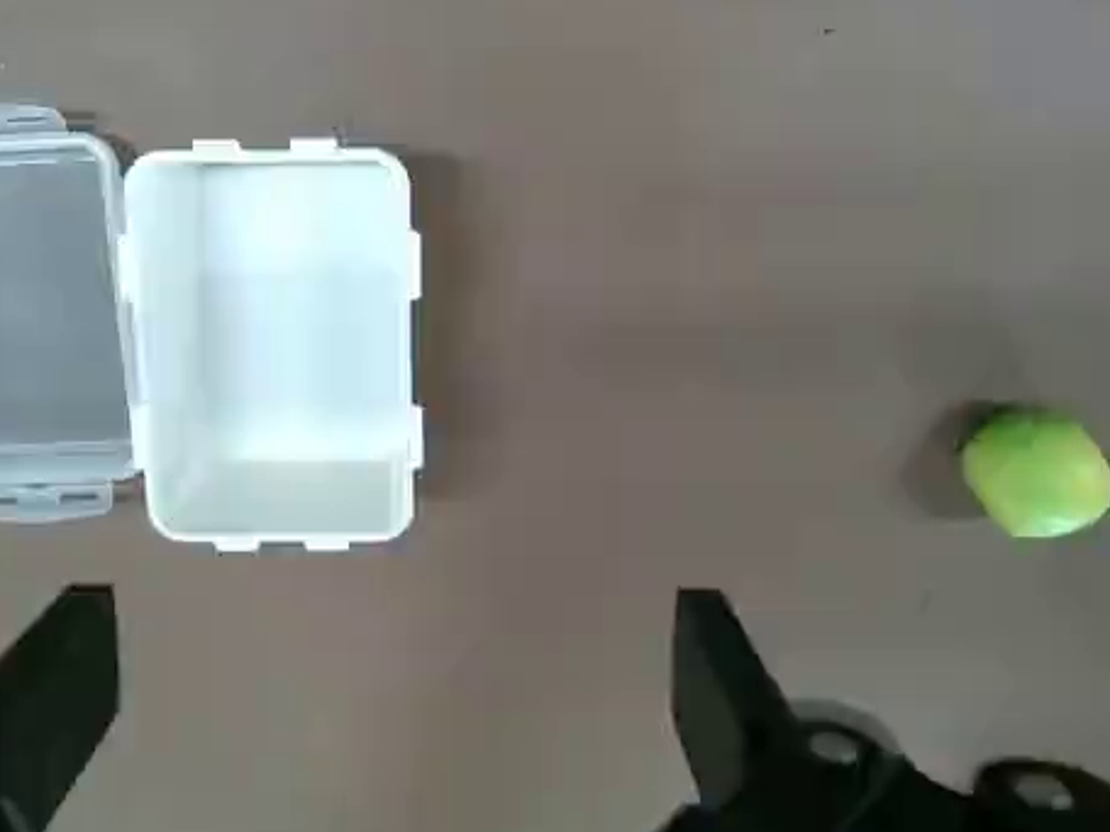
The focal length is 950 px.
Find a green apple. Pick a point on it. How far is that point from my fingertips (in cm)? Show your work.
Where the fingertips would meet: pixel (400, 603), depth: about 15.6 cm
Green apple: pixel (1040, 476), depth: about 56.9 cm
Forward = object depth - fingertip depth = 56.9 - 15.6 = 41.3 cm
Right of the fingertips: about 36.6 cm
Down from the fingertips: about 5.9 cm
Straight-line distance = sqrt(forward^2 + right^2 + down^2) = sqrt(41.3^2 + 36.6^2 + 5.9^2) = 55.5 cm
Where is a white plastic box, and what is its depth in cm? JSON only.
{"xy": [189, 320], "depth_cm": 58.5}
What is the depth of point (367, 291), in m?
0.605
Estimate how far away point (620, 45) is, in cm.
57.7
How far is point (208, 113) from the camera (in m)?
0.584
